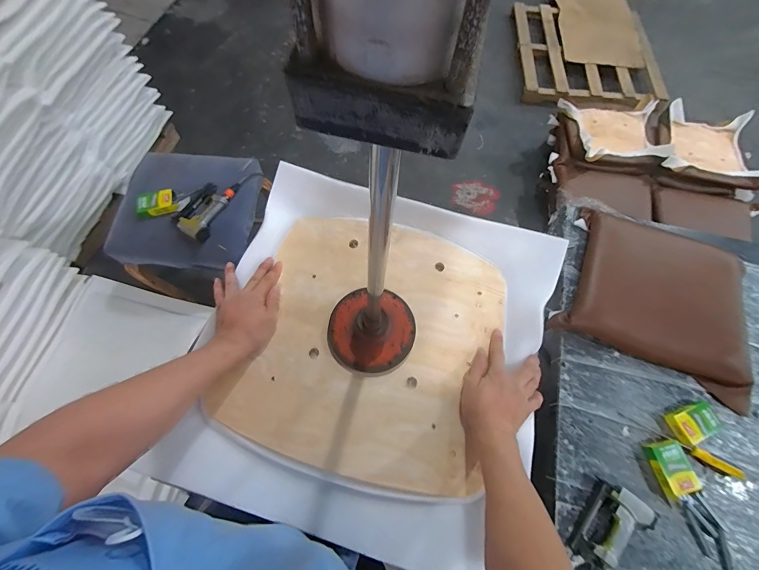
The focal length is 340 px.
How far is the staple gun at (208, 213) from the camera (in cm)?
115.8
